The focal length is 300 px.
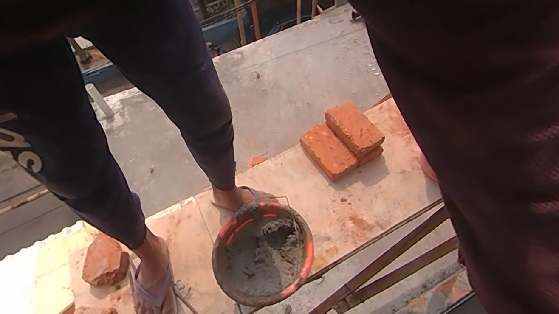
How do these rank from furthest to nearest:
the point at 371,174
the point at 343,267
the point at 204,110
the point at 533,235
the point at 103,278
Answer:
1. the point at 343,267
2. the point at 371,174
3. the point at 103,278
4. the point at 204,110
5. the point at 533,235

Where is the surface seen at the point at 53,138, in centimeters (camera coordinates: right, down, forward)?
(-35.1, -2.8, 46.9)

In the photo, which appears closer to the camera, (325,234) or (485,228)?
(485,228)

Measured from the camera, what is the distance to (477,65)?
14.3 cm

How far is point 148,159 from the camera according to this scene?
273.5cm

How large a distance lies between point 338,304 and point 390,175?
530 millimetres

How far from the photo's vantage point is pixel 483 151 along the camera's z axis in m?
0.153

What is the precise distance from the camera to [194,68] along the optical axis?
490 millimetres

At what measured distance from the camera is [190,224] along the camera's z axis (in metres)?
0.954

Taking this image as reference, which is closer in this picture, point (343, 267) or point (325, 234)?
point (325, 234)

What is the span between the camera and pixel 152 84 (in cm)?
50.1

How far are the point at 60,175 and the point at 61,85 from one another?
0.163 meters

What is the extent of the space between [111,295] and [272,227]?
50.1cm

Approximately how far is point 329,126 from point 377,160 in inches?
7.80

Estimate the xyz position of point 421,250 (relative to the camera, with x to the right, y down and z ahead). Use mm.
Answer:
(922, 607, 1964)

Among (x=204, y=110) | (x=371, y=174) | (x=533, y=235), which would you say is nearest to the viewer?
(x=533, y=235)

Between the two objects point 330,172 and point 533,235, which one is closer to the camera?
point 533,235

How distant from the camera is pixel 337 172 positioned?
966mm

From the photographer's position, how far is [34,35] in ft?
1.204

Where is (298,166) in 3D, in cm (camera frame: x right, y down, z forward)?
(6.5, 3.3, 103.1)

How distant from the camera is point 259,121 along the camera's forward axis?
2735 mm

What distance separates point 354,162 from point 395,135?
0.222 meters
